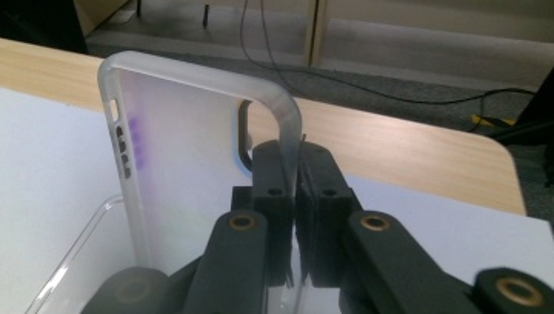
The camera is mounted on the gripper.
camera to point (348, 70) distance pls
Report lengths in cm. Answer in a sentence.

From where the picture was taken, point (348, 70) is about 157 cm away.

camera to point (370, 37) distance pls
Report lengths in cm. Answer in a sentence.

From where the picture was taken, point (370, 37) is about 173 cm away.

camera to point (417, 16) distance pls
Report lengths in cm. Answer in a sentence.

From where the picture was taken, point (417, 16) is about 125 cm away.

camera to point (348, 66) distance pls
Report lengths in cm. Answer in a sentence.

From where the picture was taken, point (348, 66) is about 157 cm away.

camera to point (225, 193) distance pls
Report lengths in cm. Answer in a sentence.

From where the picture was taken, point (225, 193) is about 14 cm away.

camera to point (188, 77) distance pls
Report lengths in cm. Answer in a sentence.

From where the picture was taken, point (188, 77) is about 9 cm away.

